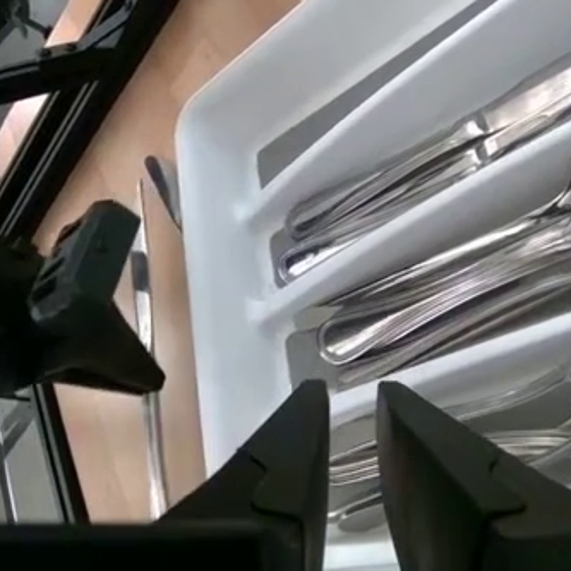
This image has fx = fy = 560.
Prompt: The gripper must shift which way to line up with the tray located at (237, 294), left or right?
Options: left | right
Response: left

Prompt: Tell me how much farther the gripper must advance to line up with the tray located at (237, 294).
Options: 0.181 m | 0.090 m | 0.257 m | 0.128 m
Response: 0.181 m

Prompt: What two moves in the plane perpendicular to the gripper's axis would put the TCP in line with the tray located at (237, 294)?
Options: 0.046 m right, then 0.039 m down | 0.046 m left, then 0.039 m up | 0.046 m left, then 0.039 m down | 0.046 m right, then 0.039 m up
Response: 0.046 m left, then 0.039 m down

